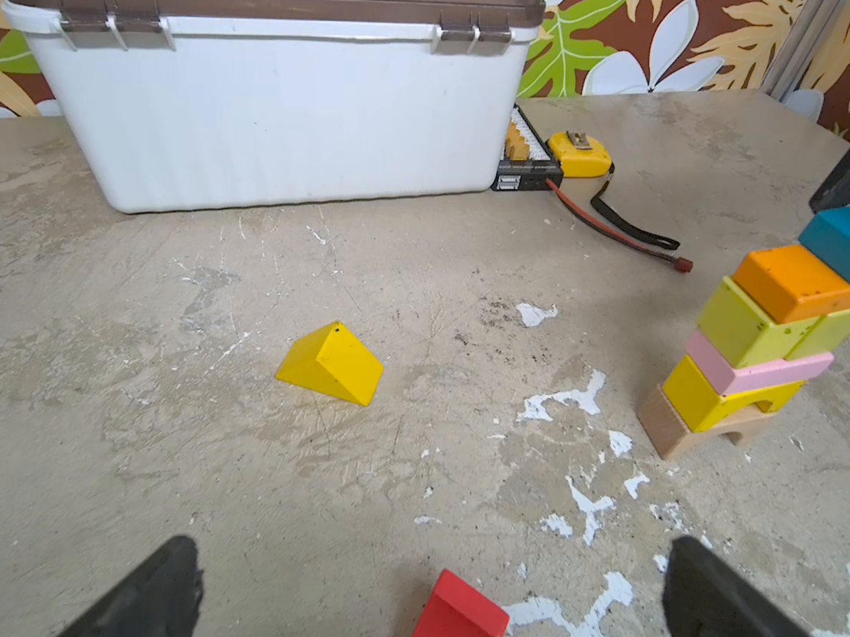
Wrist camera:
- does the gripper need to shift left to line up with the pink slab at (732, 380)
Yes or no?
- no
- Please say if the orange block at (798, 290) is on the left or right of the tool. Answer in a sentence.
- Measured against the claw, the orange block at (798, 290) lies right.
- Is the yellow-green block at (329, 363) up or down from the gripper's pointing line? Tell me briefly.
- Move the gripper down.
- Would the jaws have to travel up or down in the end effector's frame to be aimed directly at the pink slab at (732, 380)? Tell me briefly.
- Shift down.
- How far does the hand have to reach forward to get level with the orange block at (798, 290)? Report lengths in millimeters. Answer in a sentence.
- Depth-wise, along the approach, the orange block at (798, 290) lies in front of the fingers by 107mm.
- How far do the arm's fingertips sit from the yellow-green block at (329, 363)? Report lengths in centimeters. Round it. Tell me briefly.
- The yellow-green block at (329, 363) lies roughly 17cm from the fingertips.
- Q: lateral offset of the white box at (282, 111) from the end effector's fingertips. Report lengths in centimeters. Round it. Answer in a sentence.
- The left-right offset of the white box at (282, 111) with respect to the end effector is 10cm to the left.
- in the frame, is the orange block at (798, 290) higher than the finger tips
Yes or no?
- Yes.
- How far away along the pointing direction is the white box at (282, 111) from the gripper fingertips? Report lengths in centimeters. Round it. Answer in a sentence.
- Looking down the gripper's axis, the fingertips are behind the white box at (282, 111) by 28cm.
